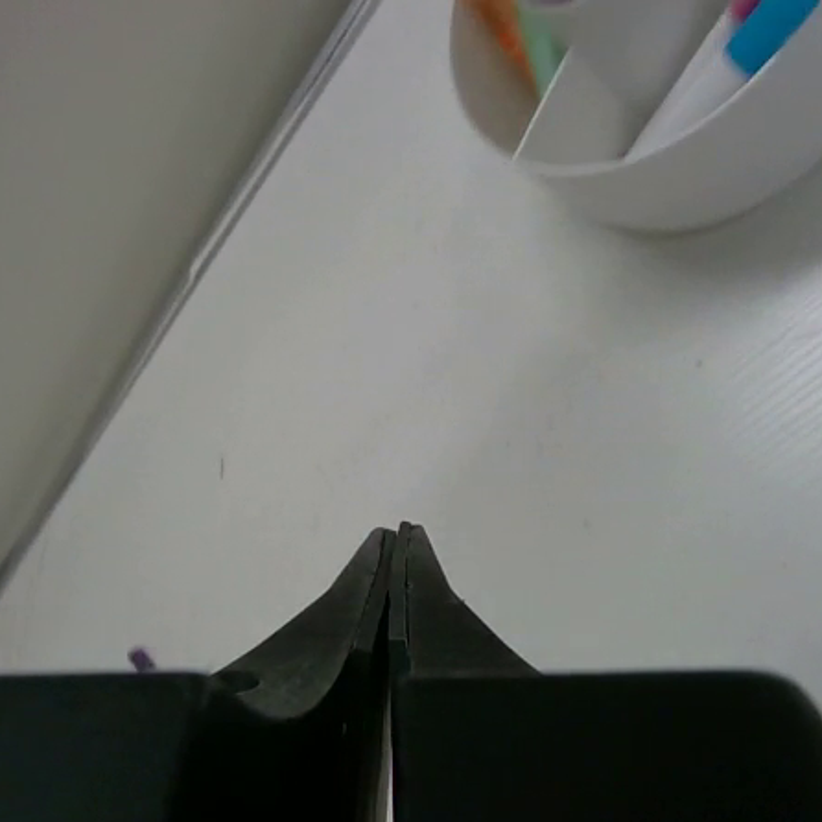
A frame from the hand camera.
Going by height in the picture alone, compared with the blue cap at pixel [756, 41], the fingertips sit lower.
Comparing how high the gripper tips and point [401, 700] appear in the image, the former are higher.
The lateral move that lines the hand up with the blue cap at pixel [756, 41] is 10 centimetres to the right.
